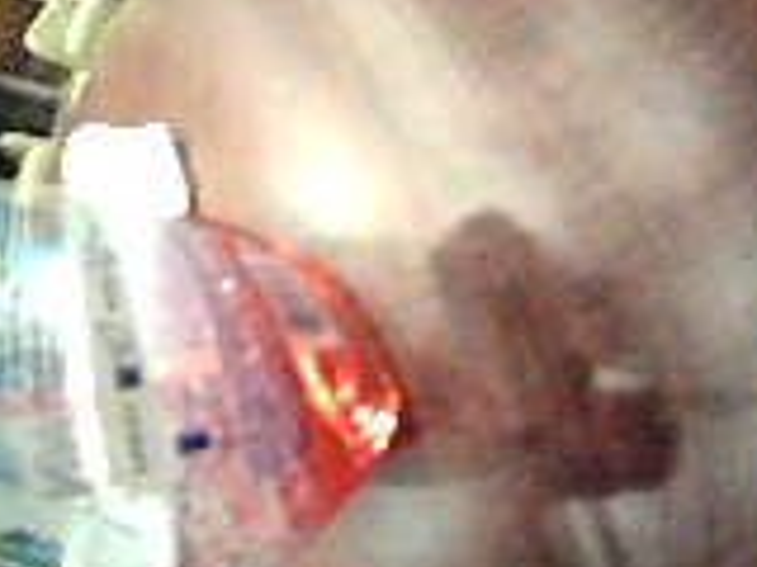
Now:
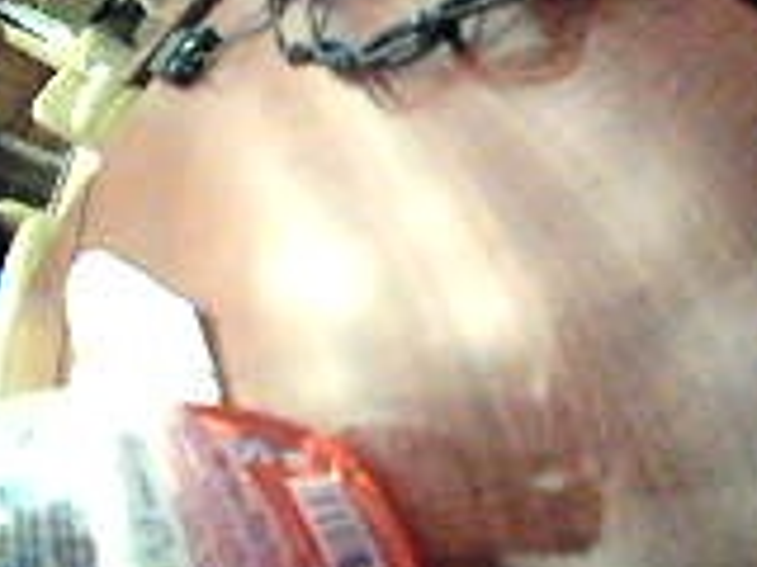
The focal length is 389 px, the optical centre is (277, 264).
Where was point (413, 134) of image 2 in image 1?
out of view
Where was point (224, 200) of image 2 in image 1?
[200, 54]
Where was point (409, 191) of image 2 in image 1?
[346, 2]
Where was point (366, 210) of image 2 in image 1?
[312, 24]
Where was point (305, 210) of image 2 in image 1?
[264, 39]
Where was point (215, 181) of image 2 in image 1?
[193, 43]
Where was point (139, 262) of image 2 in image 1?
[127, 123]
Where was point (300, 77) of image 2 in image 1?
out of view
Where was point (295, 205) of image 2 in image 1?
[256, 39]
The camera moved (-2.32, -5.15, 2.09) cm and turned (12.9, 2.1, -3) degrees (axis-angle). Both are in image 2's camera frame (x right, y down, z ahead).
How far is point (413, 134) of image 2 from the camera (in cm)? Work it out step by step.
Match in image 1: out of view, so can't triangulate
Depth ≈ 15.8 cm
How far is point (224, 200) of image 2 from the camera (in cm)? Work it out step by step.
Match in image 1: (200, 54)
Lens distortion: too large to triangulate
Depth ≈ 24.8 cm
